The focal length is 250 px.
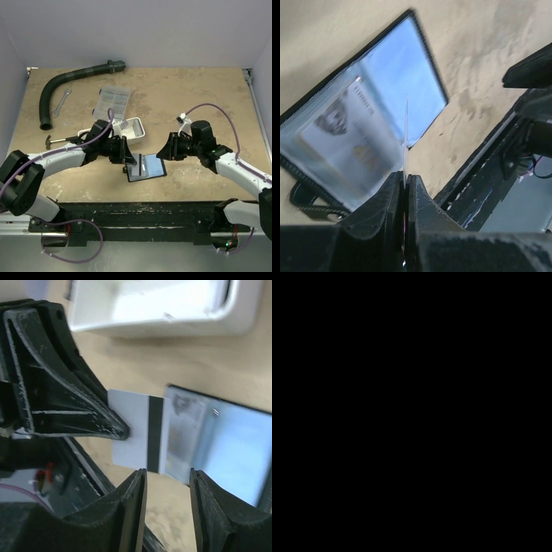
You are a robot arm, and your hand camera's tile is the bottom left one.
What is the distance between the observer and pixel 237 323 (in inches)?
8.03

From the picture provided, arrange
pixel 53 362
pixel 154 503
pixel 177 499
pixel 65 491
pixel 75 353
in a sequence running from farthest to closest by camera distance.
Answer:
pixel 65 491
pixel 154 503
pixel 177 499
pixel 75 353
pixel 53 362

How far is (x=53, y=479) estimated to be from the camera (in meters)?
0.517

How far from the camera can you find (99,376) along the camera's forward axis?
1.397ft

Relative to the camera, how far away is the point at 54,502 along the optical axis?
51.4 centimetres

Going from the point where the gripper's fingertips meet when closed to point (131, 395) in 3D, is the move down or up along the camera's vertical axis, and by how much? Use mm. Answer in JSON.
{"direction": "up", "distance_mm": 45}

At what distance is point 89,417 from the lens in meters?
0.218

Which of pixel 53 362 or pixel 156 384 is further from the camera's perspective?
pixel 156 384

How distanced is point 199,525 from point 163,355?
0.254 metres

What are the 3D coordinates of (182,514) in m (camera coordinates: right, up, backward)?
(0.053, -0.113, -0.276)

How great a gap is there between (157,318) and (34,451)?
15.07 inches

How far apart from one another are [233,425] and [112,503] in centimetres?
17.2

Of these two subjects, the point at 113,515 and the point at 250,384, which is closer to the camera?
the point at 113,515

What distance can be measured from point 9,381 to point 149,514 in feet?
0.736

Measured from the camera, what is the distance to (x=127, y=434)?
0.218 meters

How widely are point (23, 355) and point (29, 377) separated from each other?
1.8 cm

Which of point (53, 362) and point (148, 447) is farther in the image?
point (148, 447)

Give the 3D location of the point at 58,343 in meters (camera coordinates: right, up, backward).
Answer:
(-0.060, 0.057, -0.205)

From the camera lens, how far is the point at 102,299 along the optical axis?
387 millimetres

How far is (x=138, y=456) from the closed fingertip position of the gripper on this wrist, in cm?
8.5

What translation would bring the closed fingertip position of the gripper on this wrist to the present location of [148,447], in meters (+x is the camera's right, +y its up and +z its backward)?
(-0.008, 0.000, -0.074)

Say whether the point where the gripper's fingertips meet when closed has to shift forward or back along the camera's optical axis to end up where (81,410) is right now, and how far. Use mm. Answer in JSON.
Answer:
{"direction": "forward", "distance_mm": 66}

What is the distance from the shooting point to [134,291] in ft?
1.171

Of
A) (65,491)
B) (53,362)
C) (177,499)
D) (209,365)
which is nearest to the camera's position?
(53,362)

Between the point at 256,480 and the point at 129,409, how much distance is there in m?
0.127

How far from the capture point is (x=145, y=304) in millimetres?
338

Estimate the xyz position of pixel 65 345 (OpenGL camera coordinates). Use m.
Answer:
(-0.055, 0.057, -0.208)
